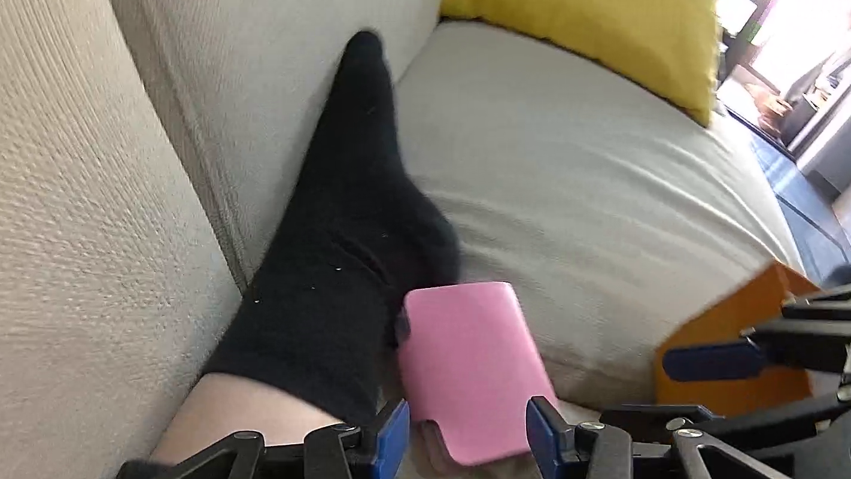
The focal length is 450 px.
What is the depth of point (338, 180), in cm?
21.6
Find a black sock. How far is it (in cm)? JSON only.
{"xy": [349, 238], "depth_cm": 20.8}
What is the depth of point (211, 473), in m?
0.077
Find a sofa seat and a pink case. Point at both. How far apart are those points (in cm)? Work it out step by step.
Sofa seat: at (589, 190), depth ≈ 34.1 cm
Pink case: at (469, 369), depth ≈ 20.8 cm
Offset in the image plane ≈ 15.4 cm
Depth offset = 34.1 - 20.8 = 13.3 cm
Distance = √(offset in the image plane² + depth offset²) = √(15.4² + 13.3²) = 20.3 cm
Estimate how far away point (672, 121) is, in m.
0.501
